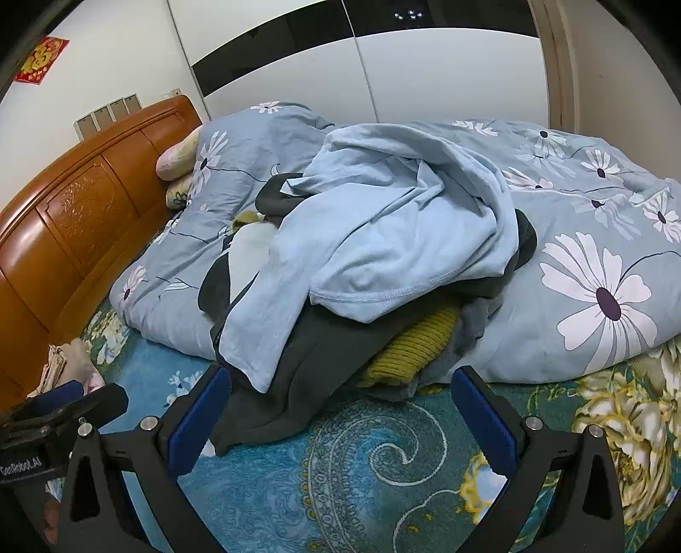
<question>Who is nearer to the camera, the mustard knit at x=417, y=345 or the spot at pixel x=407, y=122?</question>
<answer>The mustard knit at x=417, y=345.</answer>
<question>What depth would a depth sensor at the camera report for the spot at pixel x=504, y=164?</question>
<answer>Roughly 49.4cm.</answer>
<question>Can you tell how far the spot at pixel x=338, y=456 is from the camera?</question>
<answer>Roughly 23.5cm.</answer>
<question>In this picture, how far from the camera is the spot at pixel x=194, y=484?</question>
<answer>Roughly 23.2cm.</answer>
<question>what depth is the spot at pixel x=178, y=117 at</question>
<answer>Roughly 99.2cm.</answer>
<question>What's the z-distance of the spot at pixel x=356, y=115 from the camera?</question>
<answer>Roughly 122.7cm.</answer>
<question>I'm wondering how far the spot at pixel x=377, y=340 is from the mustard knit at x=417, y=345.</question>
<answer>Roughly 3.9cm.</answer>
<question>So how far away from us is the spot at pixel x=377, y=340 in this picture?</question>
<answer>Roughly 21.2cm.</answer>
